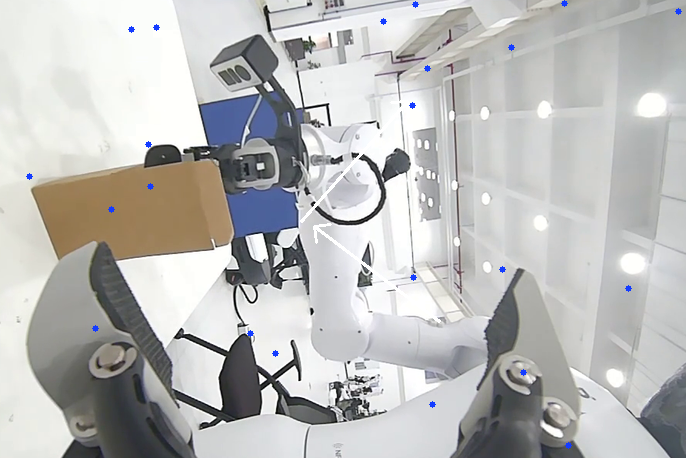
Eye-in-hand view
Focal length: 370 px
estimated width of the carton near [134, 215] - 3 inches
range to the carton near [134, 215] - 13 inches
